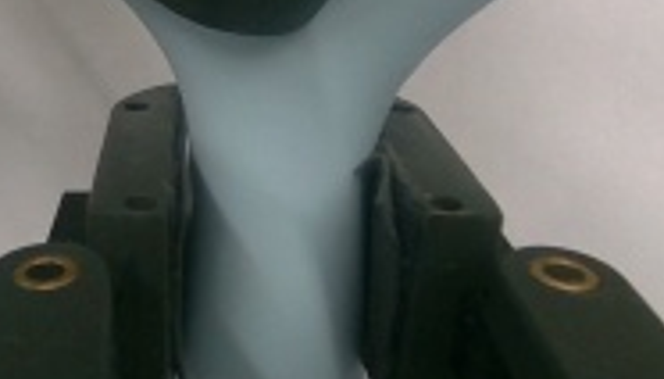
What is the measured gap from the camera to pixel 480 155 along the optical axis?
0.180 m

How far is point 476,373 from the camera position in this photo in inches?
3.10

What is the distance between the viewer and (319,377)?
0.090 m

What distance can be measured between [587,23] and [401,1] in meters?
0.128

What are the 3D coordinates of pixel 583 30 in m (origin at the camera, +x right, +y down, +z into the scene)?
(0.059, -0.038, 0.195)

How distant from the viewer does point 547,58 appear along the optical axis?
0.627 ft

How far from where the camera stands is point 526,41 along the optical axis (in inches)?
7.59

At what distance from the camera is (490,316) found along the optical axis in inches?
2.95

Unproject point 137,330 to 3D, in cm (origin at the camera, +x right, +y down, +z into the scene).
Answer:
(-1.9, 1.4, 7.5)

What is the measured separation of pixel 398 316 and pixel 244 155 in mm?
23

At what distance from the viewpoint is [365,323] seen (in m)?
0.092

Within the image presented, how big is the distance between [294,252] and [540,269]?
1.01 inches

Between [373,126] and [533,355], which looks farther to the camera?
[373,126]

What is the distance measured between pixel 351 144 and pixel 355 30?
13 millimetres

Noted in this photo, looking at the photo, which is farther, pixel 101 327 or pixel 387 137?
pixel 387 137

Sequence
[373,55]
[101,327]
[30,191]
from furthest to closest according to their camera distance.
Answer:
[30,191] > [373,55] > [101,327]

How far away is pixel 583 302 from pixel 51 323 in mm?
46

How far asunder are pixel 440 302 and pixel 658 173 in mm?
119

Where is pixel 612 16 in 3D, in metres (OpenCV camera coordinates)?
(0.066, -0.042, 0.197)

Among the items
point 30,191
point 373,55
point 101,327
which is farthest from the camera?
point 30,191

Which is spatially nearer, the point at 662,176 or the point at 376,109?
the point at 376,109

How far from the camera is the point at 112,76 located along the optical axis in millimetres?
182

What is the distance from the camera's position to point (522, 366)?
68mm
